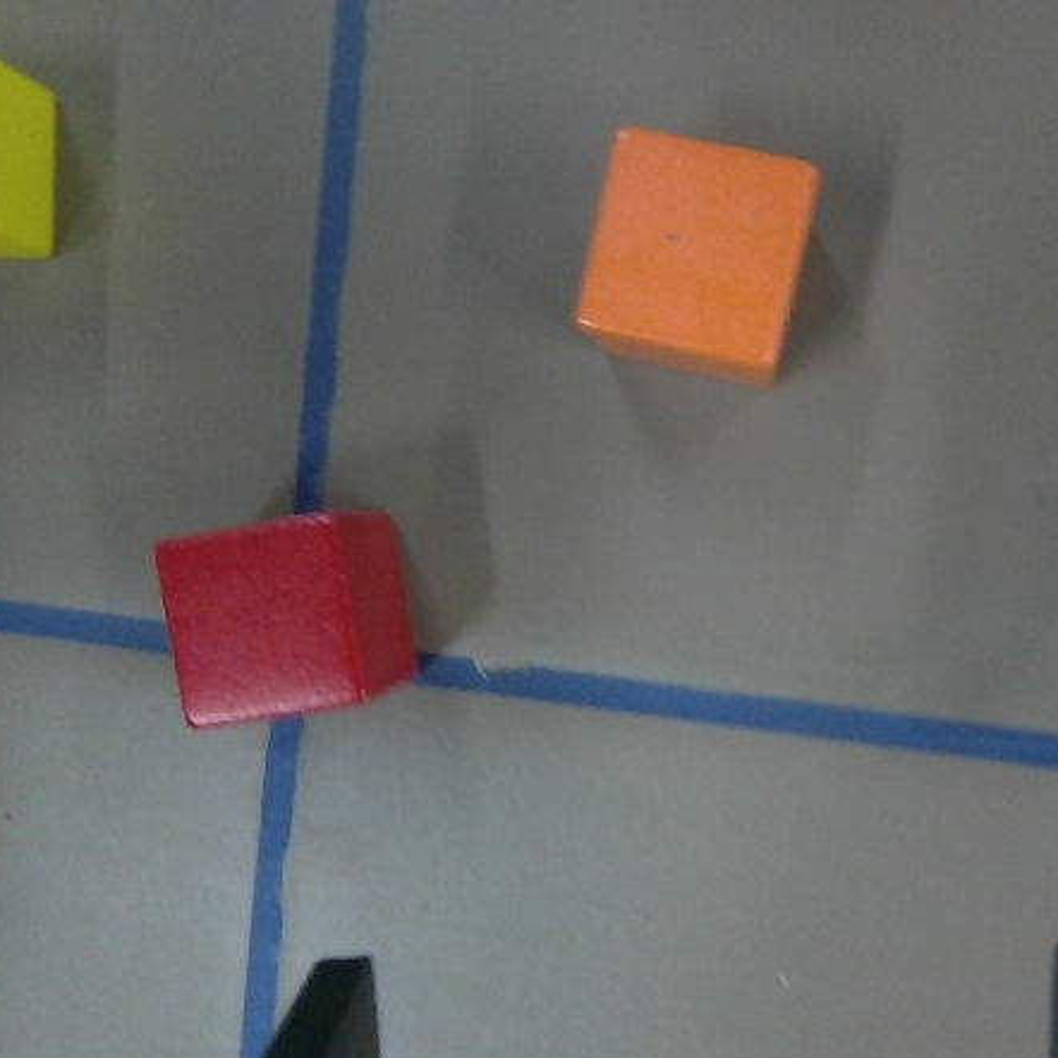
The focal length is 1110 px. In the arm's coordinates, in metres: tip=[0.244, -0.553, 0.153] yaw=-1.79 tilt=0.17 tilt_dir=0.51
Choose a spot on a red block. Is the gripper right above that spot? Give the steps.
Red block: at (288, 609)
Where the gripper would land: (734, 785)
Error right in the image ≈ -0.109 m
Error up in the image ≈ 0.054 m
Image right, in the arm's axes = (cos(yaw), sin(yaw)) = (cos(-1.79), sin(-1.79)) = (-0.217, -0.976)
Image up, in the arm's axes = (-sin(yaw), cos(yaw)) = (0.976, -0.217)
Move = error right · image right + error up · image up = -0.109 · (-0.217, -0.976) + 0.054 · (0.976, -0.217) = (0.076, 0.095) m
Goal = tip + move = (0.244, -0.553) + (0.076, 0.095) = (0.320, -0.458) m
Length of the move = √(0.076² + 0.095²) = 0.122 m
Lined up (within 0.02 m)? 0.122 ≥ 0.02, so no
